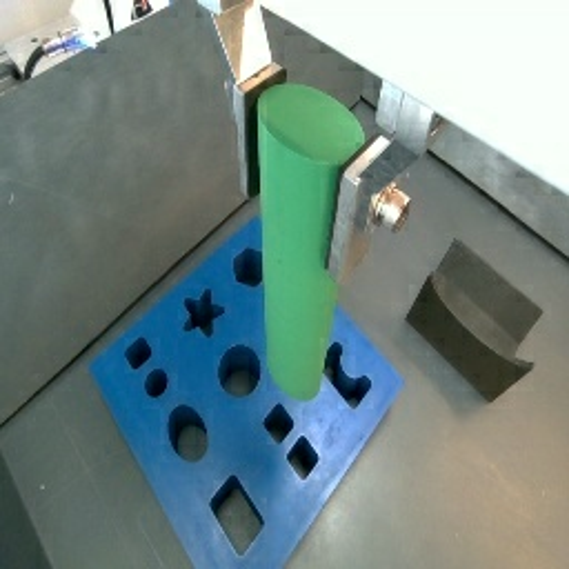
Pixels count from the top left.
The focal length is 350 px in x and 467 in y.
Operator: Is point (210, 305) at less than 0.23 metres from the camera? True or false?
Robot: false
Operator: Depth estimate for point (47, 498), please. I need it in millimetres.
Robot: 340
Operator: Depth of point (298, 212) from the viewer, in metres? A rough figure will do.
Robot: 0.14
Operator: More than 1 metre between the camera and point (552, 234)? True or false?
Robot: false
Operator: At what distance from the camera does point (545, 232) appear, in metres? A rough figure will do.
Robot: 0.50
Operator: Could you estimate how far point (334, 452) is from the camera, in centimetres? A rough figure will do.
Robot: 32
